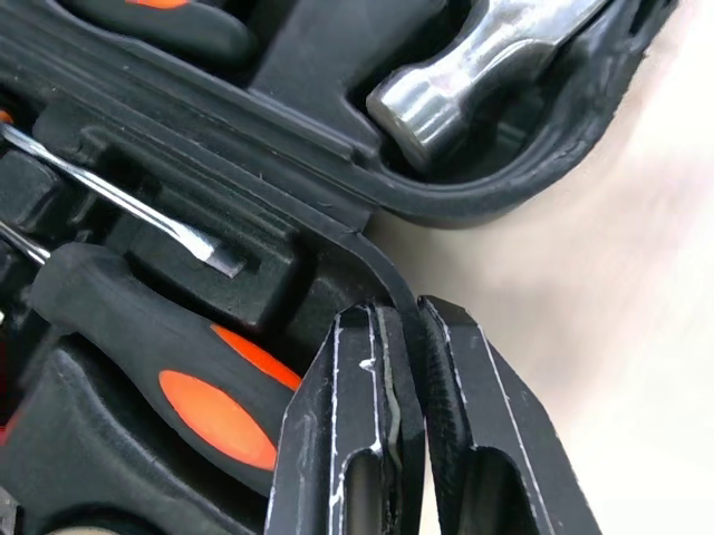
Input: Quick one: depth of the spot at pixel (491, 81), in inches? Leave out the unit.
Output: 4.1
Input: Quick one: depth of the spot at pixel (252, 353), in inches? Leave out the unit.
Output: 4.1
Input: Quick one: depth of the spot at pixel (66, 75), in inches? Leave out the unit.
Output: 4.6
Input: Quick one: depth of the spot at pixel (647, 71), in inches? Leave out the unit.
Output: 4.4
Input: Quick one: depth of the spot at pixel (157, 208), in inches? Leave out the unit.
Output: 4.7
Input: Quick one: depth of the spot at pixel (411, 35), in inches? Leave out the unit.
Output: 4.0
